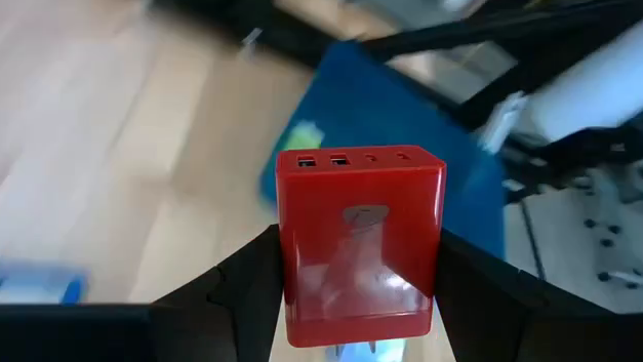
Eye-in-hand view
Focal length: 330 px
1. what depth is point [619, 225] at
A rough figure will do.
2.61 meters
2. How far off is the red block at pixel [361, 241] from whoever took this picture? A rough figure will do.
0.09 meters
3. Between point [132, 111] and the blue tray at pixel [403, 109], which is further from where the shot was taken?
The blue tray at pixel [403, 109]
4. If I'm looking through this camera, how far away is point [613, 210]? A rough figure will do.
2.66 meters
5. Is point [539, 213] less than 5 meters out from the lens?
Yes
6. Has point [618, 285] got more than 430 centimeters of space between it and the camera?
No
